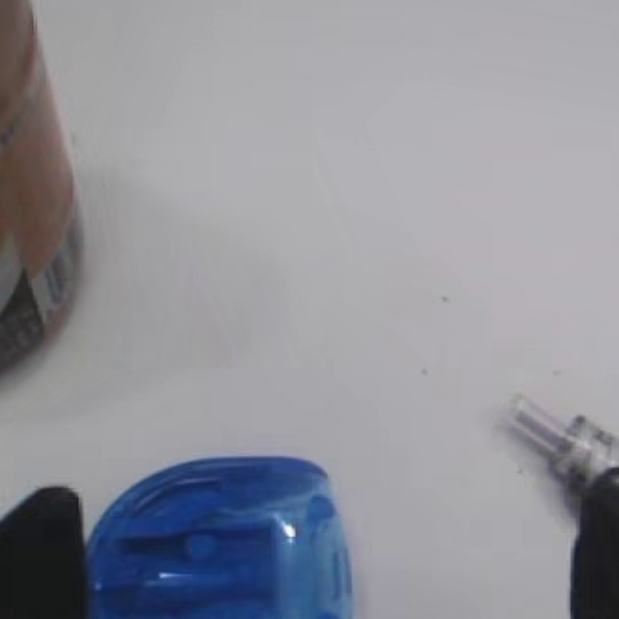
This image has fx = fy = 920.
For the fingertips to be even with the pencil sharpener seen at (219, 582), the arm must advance 1.3 cm.
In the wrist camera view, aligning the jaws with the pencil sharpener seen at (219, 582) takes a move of 1.6 cm left and 1.5 cm down.
